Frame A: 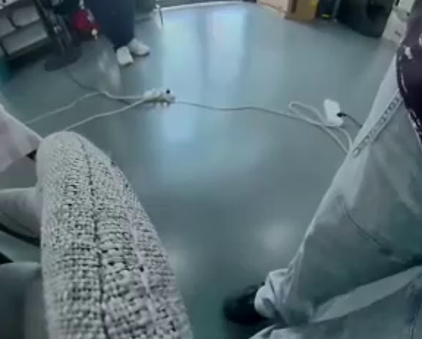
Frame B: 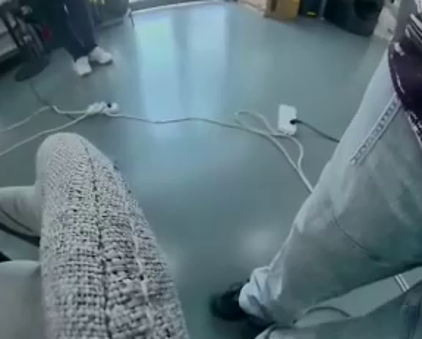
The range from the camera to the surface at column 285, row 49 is 2.0 meters.
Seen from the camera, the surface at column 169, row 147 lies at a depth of 1.2 meters.
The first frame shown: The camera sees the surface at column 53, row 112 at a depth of 1.4 meters.
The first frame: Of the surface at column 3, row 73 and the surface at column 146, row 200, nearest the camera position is the surface at column 146, row 200.
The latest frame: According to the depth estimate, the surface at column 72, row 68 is 1.8 meters from the camera.
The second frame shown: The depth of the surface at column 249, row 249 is 0.9 meters.
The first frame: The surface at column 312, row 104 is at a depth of 1.5 meters.
